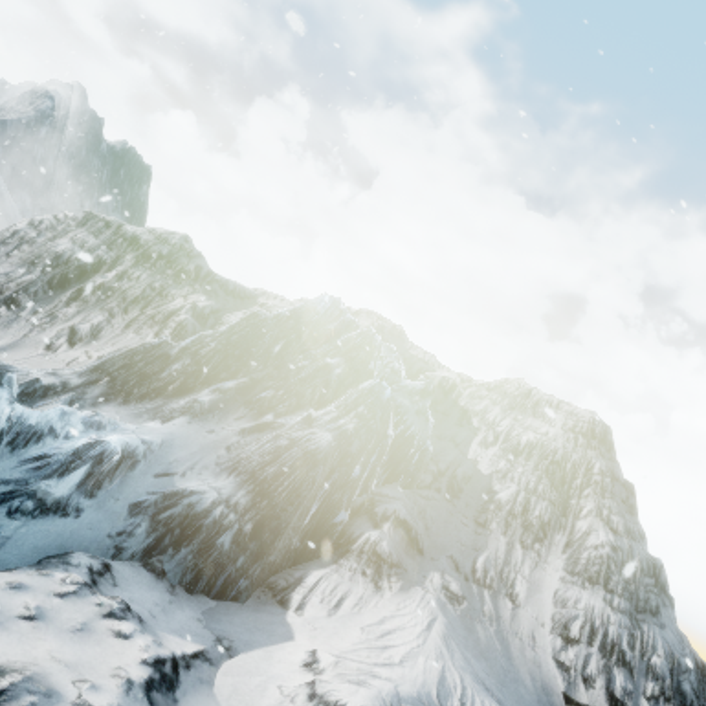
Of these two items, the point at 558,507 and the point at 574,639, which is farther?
the point at 558,507

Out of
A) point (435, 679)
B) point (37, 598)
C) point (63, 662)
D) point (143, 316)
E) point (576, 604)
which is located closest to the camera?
point (63, 662)

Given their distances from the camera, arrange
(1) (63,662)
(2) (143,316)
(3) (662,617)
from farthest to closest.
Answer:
(2) (143,316) → (3) (662,617) → (1) (63,662)

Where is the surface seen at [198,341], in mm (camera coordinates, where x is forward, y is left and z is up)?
(12320, 3084, 267)

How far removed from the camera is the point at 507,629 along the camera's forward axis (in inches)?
379

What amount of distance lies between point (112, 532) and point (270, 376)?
501 centimetres

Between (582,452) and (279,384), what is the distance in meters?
6.75

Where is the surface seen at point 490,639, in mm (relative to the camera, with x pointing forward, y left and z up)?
(9234, -2170, -4397)

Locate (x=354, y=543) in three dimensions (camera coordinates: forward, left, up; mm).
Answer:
(9428, -76, -2951)

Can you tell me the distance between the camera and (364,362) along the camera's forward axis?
13176mm

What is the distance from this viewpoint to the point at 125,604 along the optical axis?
6.54 meters

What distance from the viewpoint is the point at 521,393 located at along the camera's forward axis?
567 inches

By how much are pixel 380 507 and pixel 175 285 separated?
9458 millimetres

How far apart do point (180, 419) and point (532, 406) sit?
8126 millimetres

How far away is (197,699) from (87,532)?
101 inches

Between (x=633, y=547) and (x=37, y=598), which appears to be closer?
(x=37, y=598)

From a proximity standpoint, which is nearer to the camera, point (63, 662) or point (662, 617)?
point (63, 662)

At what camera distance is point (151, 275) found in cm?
1637

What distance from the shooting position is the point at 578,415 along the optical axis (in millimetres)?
13437

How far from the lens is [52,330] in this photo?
571 inches

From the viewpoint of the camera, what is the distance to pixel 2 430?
24.6ft

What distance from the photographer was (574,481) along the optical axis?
12.2 metres

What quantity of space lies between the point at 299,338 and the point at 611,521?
7.61 meters
